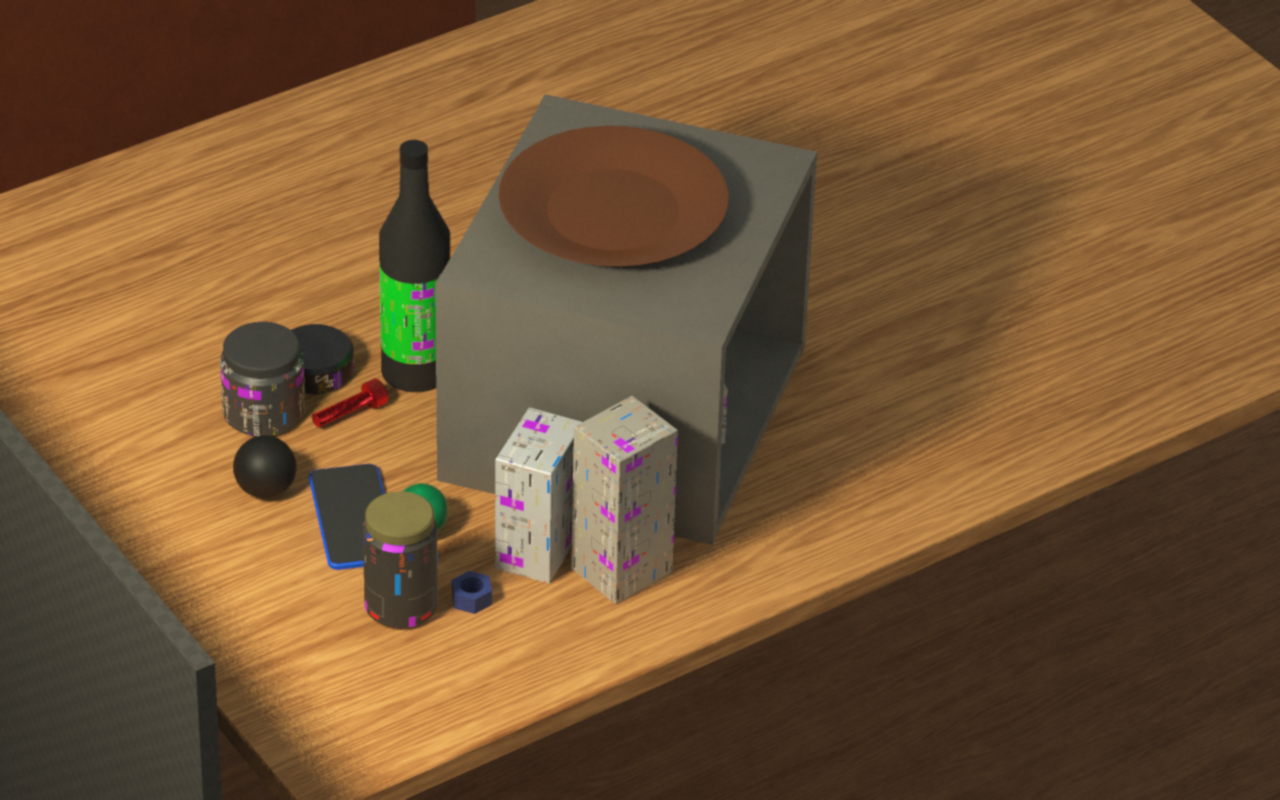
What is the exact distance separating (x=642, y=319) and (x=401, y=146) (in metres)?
0.35

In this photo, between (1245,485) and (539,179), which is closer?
(539,179)

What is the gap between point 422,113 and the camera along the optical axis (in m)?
5.20

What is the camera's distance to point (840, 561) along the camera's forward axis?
4.62m

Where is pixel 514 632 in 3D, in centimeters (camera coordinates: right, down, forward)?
(-12.7, 23.6, 453.0)

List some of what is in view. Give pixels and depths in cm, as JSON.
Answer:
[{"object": "jar", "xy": [262, 379], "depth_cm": 469.9}, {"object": "bottle", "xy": [411, 276], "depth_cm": 471.1}]

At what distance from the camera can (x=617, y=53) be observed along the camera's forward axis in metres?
5.30

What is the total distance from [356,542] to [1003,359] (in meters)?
0.76

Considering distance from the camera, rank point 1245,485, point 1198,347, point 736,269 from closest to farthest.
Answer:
point 736,269 → point 1198,347 → point 1245,485

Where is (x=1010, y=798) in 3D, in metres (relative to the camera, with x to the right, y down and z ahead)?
(0.459, 0.493, 5.528)

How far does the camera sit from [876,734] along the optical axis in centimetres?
560.9

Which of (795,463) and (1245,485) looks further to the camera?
(1245,485)

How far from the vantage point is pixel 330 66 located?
19.950ft

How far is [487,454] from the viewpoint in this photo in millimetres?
4659

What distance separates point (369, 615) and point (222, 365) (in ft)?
1.17

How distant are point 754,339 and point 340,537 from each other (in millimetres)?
544

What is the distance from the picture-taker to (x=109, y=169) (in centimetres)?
510.3

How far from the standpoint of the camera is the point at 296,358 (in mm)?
4713
